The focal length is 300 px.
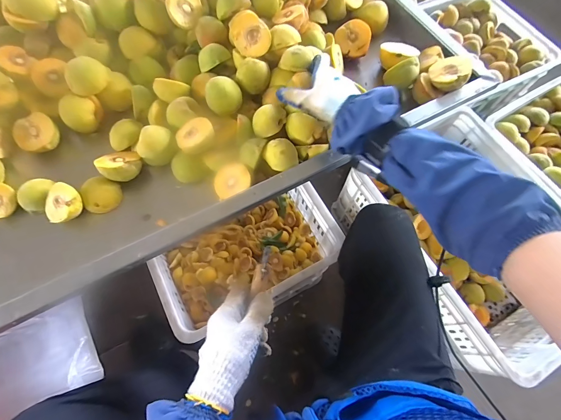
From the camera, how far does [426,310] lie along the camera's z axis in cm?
48.3

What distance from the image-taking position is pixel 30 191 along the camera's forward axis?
448mm

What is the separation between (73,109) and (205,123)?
0.220m

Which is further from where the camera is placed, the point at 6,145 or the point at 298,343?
the point at 298,343

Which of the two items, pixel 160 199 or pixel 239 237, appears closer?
pixel 160 199

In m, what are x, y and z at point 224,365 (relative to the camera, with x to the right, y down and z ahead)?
(-0.061, 0.169, 0.327)

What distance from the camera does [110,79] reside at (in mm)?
502

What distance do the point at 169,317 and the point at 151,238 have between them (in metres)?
0.188

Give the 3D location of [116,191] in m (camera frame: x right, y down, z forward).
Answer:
(-0.259, -0.028, 0.475)

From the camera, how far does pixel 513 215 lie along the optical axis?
0.910ft

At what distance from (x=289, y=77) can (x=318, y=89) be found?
0.095 meters

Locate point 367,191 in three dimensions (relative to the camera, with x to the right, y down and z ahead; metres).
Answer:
(0.196, -0.041, 0.677)

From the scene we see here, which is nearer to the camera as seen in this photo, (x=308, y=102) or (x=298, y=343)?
(x=308, y=102)

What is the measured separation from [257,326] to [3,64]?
0.554 m

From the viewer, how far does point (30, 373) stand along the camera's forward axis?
50.5 cm

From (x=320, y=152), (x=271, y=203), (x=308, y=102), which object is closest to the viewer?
(x=308, y=102)

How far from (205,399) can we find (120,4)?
0.599 metres

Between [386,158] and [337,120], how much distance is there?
0.264 feet

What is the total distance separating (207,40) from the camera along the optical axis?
0.519 m

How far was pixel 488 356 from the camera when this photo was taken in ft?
1.816

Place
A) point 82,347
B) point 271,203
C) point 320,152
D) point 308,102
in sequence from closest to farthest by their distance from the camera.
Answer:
point 308,102 < point 320,152 < point 82,347 < point 271,203

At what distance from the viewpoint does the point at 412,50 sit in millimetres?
569

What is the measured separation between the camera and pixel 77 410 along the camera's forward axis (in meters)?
0.341
